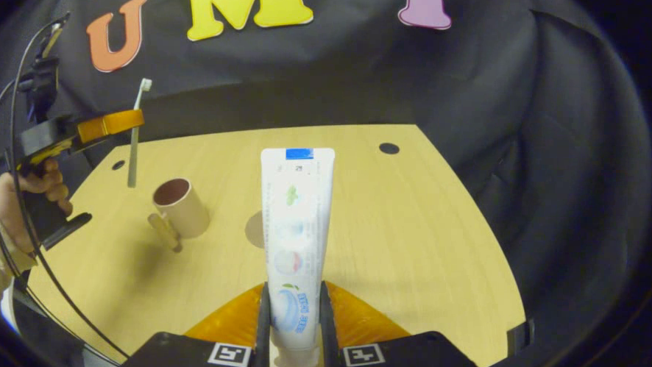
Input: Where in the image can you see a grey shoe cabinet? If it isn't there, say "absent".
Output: absent
Input: Where in the image do you see the brown round coaster, and how far from the camera (in millimeters)? If it isn't there, say "absent".
Output: 254,229, 388 millimetres
Input: Give a pixel on the wooden desktop, and its distance along the optical axis in millimeters. If it isn't there, say "absent".
Output: 416,242, 366 millimetres
Input: Report the depth value at the tan cup. Reply in plain English. If it isn't there, say "absent".
Output: The tan cup is at a depth of 319 millimetres.
Input: Distance of the white toothpaste tube from camera < 230 millimetres? (Y/N)
If it isn't there, say "absent".
Output: Y.
